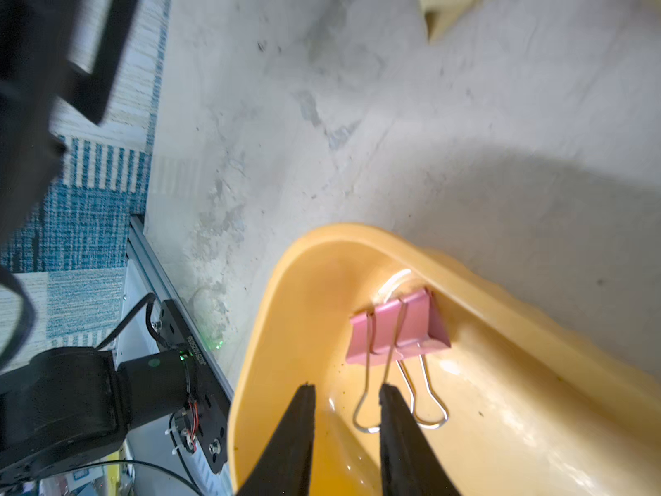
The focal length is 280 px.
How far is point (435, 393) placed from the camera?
137 mm

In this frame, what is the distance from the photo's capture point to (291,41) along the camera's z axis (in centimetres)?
21.0

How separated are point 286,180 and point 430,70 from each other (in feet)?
0.402

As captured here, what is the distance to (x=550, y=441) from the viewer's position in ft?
0.344

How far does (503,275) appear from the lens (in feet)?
0.382

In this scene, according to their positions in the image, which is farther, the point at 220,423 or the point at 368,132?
the point at 220,423

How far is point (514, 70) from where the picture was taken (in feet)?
0.366

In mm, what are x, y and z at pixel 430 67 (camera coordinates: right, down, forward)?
(51, -84, 136)

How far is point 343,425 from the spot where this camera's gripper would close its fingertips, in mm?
99

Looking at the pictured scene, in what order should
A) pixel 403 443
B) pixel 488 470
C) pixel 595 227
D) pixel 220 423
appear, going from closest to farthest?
pixel 403 443
pixel 595 227
pixel 488 470
pixel 220 423

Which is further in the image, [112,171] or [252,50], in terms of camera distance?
[112,171]

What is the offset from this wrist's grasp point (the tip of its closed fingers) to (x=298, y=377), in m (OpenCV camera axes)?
(-0.024, 0.019, 0.067)

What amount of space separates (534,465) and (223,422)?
0.887ft

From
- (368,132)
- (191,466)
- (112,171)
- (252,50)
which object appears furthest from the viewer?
(112,171)

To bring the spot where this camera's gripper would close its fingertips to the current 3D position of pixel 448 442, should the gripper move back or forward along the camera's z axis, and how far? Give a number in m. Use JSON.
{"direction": "forward", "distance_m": 0.038}

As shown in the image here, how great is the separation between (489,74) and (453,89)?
0.016 m

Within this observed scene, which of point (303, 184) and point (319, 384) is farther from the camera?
point (303, 184)

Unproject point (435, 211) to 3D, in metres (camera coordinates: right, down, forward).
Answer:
(0.053, -0.017, 0.137)

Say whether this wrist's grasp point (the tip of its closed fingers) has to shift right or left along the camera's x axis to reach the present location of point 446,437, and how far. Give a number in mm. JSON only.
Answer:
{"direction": "right", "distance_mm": 51}

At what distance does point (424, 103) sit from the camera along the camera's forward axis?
0.139 metres

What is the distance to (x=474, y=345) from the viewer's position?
0.403 feet

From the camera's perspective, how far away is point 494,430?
0.119 metres

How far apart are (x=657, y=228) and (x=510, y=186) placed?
0.046 meters

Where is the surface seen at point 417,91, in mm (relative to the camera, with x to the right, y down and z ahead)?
(46, -76, 141)

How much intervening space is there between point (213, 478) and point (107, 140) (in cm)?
47.0

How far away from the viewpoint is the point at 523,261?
0.111 meters

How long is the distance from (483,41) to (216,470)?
39.9cm
